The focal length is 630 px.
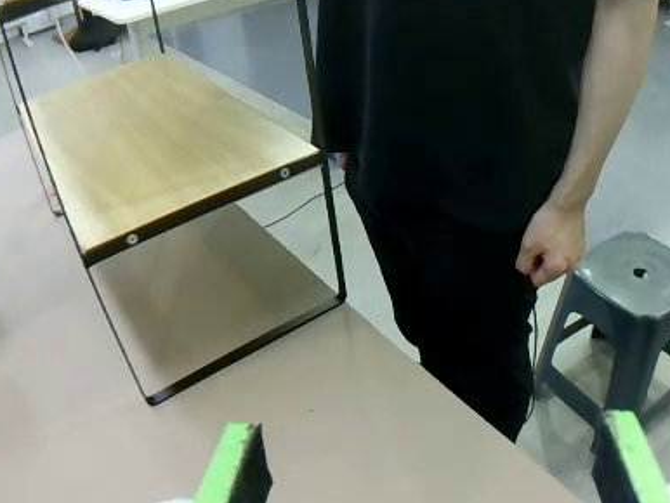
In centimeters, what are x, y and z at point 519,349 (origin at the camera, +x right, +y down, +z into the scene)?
(24.1, 13.0, 79.1)

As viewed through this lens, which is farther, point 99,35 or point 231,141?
point 99,35

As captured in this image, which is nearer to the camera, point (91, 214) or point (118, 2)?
point (91, 214)

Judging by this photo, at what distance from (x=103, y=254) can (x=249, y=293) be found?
0.213m

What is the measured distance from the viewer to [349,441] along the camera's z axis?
0.462 metres

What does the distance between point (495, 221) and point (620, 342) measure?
69.8cm

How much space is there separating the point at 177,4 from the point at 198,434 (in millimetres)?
1576

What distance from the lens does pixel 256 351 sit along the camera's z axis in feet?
1.815

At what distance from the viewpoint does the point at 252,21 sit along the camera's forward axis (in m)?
4.427

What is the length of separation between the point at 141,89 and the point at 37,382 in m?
0.338

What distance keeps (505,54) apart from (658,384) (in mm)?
1165

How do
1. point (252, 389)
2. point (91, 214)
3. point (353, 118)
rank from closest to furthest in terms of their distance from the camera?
point (91, 214), point (252, 389), point (353, 118)

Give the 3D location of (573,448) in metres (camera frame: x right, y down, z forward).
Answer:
(0.531, 0.450, 1.294)

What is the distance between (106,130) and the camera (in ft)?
1.930

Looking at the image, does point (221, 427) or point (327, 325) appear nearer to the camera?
point (221, 427)

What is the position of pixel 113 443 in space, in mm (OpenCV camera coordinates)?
(-186, 158, 484)

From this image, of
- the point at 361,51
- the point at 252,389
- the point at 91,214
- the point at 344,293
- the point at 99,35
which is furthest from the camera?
the point at 99,35

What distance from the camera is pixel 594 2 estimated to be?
0.496m

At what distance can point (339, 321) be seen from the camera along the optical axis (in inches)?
22.56

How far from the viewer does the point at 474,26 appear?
52.3 centimetres

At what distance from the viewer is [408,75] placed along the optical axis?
58.6 centimetres

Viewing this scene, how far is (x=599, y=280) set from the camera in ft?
3.940

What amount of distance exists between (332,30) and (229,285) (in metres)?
0.304
